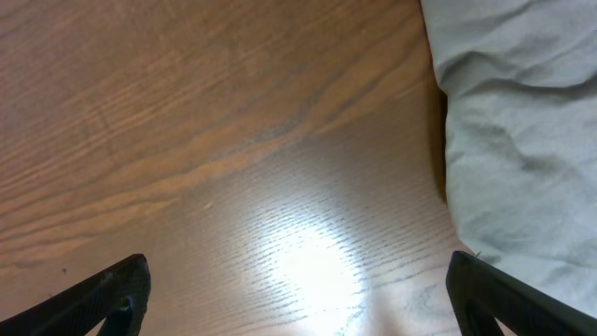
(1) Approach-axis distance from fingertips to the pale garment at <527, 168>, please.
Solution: About 13.3 cm along the axis.
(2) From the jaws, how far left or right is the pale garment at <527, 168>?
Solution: 17.2 cm right, roughly.
